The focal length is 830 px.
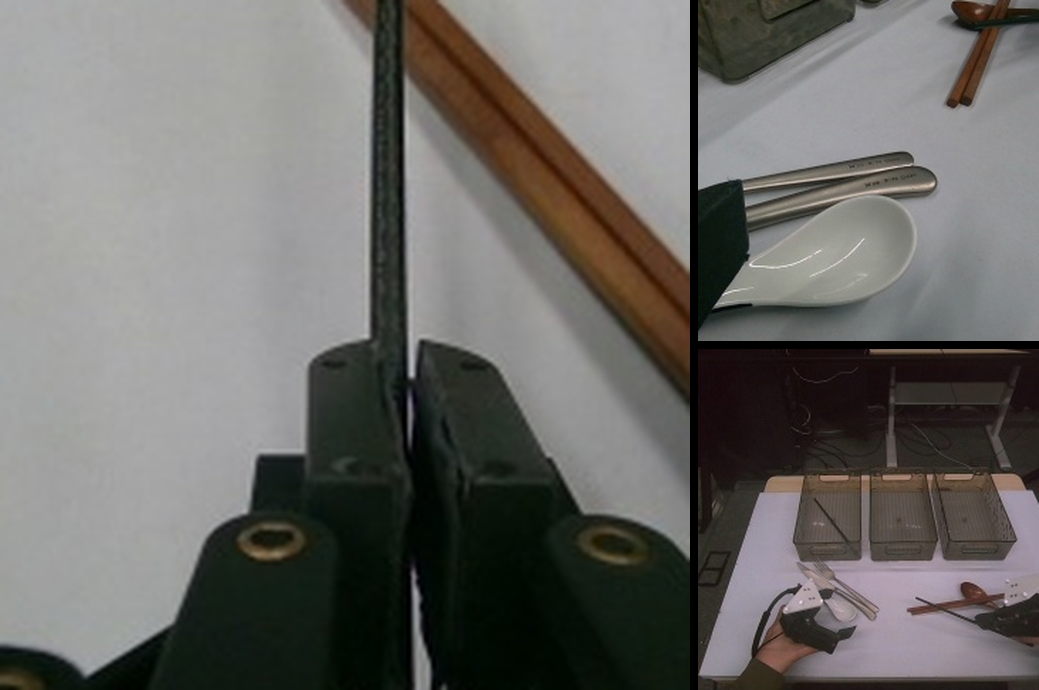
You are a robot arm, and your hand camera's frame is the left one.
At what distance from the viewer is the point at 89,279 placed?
0.165 m

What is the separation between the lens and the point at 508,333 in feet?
0.506

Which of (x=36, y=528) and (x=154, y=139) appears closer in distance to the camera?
(x=36, y=528)

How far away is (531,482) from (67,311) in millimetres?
116

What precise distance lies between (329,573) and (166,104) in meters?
0.144

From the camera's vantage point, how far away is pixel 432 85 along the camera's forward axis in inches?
6.78

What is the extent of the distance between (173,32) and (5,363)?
8.8cm

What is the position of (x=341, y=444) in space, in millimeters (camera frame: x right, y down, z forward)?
(0, 9, 79)

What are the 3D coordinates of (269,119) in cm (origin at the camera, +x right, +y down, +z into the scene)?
(-1.7, -4.9, 18.0)

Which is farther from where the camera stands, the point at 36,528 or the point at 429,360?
the point at 36,528

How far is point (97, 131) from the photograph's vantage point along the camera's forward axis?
0.595 ft

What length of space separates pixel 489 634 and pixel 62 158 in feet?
0.476

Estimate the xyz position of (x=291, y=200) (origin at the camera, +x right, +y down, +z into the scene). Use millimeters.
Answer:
(-11, -30, 170)

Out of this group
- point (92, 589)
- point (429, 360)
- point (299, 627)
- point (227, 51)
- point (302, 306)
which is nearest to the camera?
point (299, 627)

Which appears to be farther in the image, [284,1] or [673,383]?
[284,1]

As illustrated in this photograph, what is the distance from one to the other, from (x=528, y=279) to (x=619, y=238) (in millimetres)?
18

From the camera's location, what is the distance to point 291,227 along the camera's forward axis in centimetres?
16.7

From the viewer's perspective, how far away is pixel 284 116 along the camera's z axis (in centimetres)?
18.0

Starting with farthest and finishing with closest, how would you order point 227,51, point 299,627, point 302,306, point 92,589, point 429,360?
point 227,51
point 302,306
point 92,589
point 429,360
point 299,627

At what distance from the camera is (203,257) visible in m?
0.166

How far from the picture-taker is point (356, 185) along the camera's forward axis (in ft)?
0.560

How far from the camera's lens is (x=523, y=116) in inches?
6.46

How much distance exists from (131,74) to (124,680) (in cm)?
15.8
